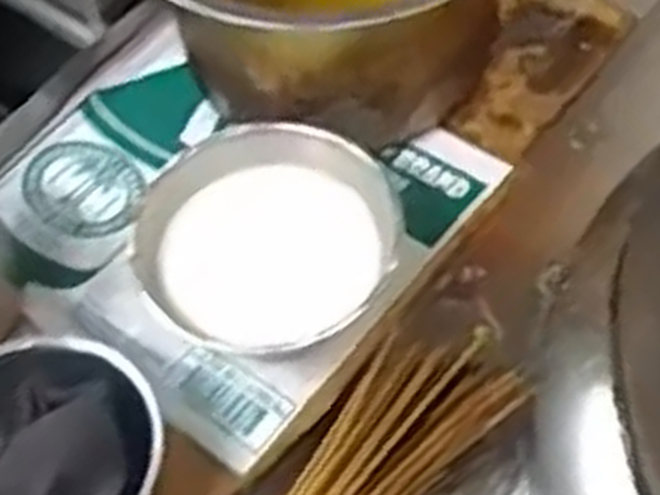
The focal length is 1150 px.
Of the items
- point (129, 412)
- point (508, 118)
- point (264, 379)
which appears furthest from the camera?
point (508, 118)

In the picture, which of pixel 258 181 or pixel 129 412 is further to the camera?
pixel 258 181

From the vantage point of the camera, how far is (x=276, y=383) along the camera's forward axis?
735 millimetres

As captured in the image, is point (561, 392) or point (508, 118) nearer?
point (561, 392)

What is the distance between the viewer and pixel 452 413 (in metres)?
0.72

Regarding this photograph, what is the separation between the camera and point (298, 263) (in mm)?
727

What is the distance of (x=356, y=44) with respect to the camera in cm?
76.0

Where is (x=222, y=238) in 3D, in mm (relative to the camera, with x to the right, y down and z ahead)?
(-70, -6, 750)

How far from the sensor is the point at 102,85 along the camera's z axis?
2.936ft

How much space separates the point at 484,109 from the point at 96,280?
0.31 meters

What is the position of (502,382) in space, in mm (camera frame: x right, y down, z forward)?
(110, 86, 734)

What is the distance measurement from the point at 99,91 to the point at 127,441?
329 millimetres

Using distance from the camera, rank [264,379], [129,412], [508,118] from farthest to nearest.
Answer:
[508,118] → [264,379] → [129,412]

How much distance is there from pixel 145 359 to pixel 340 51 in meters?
0.24

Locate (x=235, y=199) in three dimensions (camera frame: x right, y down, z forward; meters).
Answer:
(-0.062, -0.031, 0.759)

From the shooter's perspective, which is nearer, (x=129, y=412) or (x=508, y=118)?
(x=129, y=412)

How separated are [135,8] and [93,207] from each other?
164 mm

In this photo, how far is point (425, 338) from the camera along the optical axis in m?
0.76

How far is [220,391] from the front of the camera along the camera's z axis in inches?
29.08

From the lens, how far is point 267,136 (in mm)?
763

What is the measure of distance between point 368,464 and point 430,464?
39 millimetres

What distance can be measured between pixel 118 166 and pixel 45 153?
0.190 ft

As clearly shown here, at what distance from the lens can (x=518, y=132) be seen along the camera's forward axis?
33.05 inches
